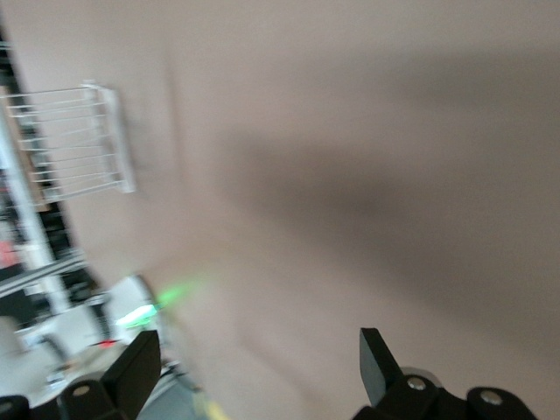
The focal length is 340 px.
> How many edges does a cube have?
Twelve edges
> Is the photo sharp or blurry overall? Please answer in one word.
Blurry
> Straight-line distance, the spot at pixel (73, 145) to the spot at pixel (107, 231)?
~28.1 centimeters
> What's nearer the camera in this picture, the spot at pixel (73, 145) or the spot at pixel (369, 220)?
the spot at pixel (369, 220)
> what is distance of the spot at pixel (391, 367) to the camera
~11.6 centimeters
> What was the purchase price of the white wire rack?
The price of the rack cannot be determined from the photo.
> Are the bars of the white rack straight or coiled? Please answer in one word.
Straight
